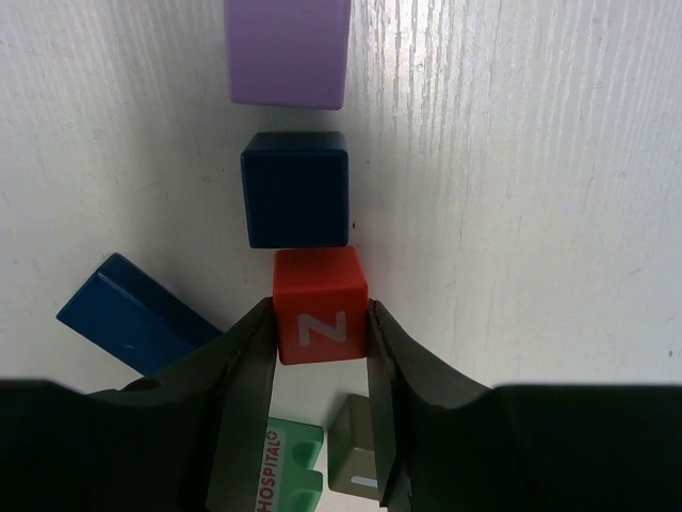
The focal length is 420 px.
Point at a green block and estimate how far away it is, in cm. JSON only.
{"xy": [290, 488], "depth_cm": 16.7}
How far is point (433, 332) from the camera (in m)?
0.177
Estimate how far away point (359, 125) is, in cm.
13.8
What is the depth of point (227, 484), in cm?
8.1
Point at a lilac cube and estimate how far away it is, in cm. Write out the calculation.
Pixel: (288, 45)
Endpoints: (228, 54), (346, 54)
Apparent size = 346 - 228 = 118 px
Real size ≈ 2.9 cm
Distance = focal length · real size / apparent size = 420 · 2.9 / 118 = 10.3 cm
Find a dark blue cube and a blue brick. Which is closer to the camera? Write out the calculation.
Dark blue cube: at (294, 173), depth ≈ 11.5 cm
Blue brick: at (122, 309), depth ≈ 15.1 cm
Comparison: 11.5 < 15.1
Closer to the camera: dark blue cube
